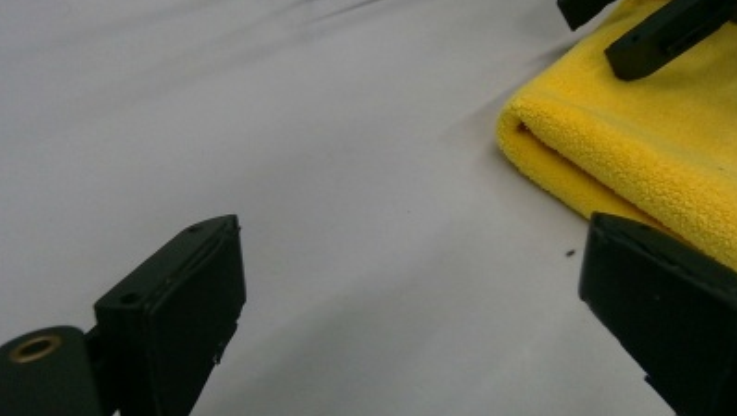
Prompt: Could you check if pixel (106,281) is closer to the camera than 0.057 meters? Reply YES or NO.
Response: NO

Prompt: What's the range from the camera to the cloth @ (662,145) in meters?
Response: approx. 0.157 meters

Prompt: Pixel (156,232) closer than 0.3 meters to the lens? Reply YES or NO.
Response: YES

